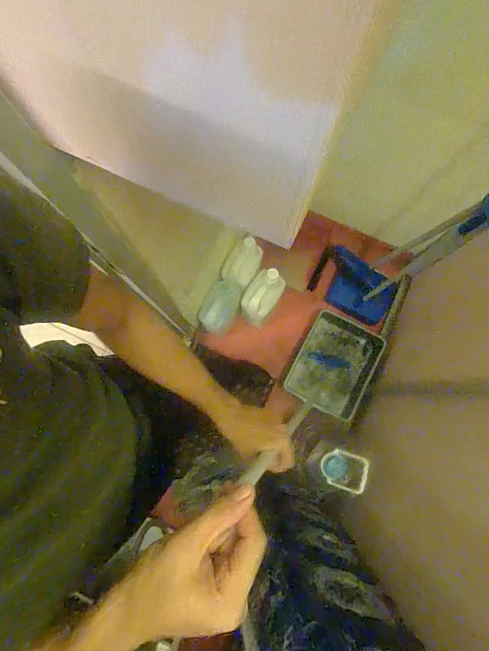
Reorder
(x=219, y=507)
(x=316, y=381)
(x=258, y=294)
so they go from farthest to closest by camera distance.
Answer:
(x=316, y=381) > (x=258, y=294) > (x=219, y=507)

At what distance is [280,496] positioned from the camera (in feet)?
3.410

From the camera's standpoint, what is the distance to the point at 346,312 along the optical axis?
159.0 cm

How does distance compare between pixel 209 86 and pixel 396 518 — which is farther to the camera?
pixel 396 518

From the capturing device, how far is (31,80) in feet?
0.860

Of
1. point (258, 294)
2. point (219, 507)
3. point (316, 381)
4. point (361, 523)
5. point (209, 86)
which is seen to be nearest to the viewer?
point (209, 86)

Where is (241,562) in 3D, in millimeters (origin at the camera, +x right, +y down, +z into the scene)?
(-2, 171, 244)

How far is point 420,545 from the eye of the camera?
2.778 ft

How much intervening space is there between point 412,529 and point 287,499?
13.37 inches

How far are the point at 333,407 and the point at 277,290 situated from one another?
53.5 cm

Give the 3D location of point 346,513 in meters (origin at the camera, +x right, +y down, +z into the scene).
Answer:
(0.289, 0.536, 0.960)

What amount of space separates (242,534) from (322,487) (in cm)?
88.4

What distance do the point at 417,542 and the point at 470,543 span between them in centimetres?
12.0

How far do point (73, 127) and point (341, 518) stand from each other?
3.461 ft

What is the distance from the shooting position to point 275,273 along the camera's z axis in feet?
4.269

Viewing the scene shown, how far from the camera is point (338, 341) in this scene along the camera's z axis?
61.49 inches

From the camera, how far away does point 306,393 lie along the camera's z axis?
145.6 centimetres

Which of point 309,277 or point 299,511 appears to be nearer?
point 299,511

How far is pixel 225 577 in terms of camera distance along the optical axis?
0.238 metres

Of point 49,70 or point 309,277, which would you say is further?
point 309,277

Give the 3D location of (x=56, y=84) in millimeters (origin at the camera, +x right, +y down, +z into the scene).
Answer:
(-140, -180, 252)

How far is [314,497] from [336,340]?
74.0cm

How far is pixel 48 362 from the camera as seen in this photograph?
1.343ft
